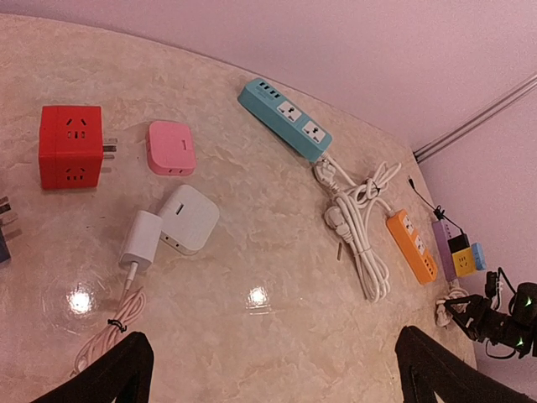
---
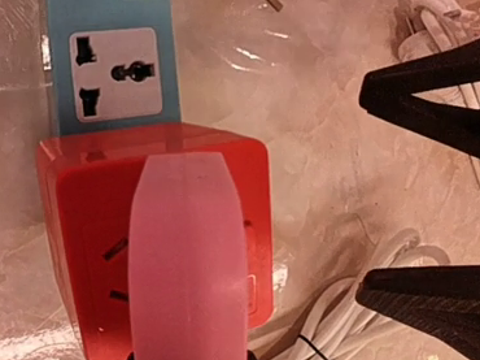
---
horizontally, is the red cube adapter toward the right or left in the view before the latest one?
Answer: Left.
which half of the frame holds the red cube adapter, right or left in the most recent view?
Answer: Left.
